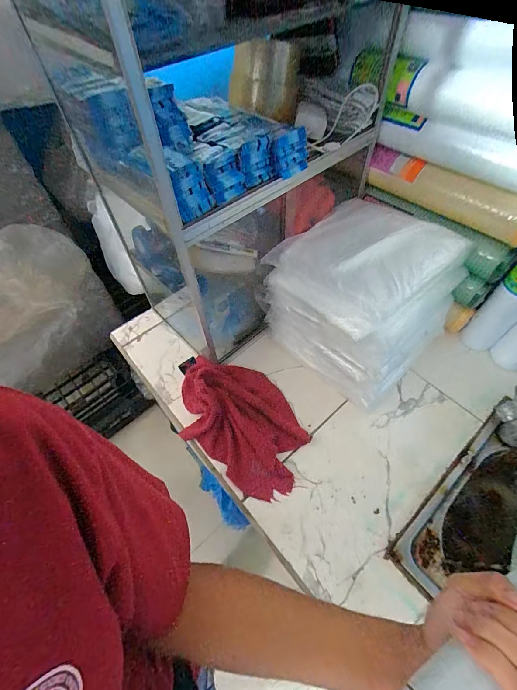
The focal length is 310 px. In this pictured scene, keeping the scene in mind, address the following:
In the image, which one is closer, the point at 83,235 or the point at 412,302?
the point at 412,302

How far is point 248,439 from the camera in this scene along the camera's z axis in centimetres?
52.9

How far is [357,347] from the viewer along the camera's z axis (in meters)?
0.46

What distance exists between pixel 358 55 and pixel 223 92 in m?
0.21

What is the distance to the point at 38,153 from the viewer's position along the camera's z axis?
0.92 m

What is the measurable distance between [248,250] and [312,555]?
48.8 centimetres

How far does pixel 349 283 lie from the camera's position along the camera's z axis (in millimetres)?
463

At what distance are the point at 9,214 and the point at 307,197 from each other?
117.2 centimetres

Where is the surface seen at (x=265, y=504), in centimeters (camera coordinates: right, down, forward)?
(1.1, 24.6, 47.9)

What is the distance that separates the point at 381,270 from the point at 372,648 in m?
0.43

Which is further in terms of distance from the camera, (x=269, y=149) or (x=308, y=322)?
(x=308, y=322)

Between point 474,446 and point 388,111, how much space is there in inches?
21.84

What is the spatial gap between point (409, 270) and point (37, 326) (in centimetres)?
109.5

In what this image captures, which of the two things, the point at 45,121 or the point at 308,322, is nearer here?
the point at 308,322

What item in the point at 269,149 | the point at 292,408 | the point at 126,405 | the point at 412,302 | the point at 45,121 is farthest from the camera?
the point at 126,405

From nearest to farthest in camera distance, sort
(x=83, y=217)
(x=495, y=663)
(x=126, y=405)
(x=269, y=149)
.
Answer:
1. (x=495, y=663)
2. (x=269, y=149)
3. (x=83, y=217)
4. (x=126, y=405)

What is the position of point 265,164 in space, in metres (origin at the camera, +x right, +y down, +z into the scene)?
(0.009, -0.230, 0.397)

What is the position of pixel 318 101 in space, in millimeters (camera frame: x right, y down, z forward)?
(97, -397, 506)

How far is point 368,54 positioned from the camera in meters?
0.47

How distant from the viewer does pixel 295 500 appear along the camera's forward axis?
0.48 meters

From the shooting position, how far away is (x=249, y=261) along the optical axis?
551mm

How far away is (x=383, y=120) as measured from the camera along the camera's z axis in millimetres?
491

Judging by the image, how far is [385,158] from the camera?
527 mm
